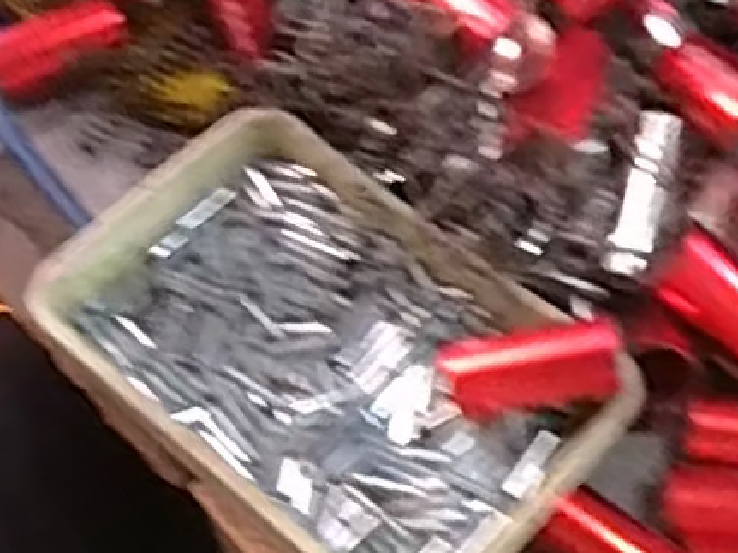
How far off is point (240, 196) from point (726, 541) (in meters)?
0.239

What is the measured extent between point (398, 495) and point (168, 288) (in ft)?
0.423

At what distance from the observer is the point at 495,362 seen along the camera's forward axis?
0.417m

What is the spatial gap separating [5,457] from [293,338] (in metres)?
0.267

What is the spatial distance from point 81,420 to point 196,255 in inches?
8.47

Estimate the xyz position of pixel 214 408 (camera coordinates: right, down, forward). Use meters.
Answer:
(-0.060, 0.052, 0.441)

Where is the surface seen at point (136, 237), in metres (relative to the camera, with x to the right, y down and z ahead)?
(-0.093, -0.015, 0.455)

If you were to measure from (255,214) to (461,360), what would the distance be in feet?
0.376

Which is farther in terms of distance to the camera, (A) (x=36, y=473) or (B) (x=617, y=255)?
(A) (x=36, y=473)

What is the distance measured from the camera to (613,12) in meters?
0.501

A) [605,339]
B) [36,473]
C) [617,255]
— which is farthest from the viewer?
[36,473]

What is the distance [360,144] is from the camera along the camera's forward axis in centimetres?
50.3

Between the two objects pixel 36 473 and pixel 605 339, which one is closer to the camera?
pixel 605 339

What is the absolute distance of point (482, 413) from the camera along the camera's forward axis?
0.423 meters

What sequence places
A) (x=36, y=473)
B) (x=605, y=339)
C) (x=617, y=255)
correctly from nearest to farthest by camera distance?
(x=605, y=339)
(x=617, y=255)
(x=36, y=473)

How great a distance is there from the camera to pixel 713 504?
0.412 metres

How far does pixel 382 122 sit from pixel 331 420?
137mm

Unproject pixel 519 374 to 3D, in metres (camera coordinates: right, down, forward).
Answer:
(0.055, 0.036, 0.416)

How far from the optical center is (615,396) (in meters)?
0.413

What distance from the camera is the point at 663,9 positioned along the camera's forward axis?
20.07 inches

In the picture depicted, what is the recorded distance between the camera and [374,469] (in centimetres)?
42.5

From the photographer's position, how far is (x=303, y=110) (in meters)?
0.495
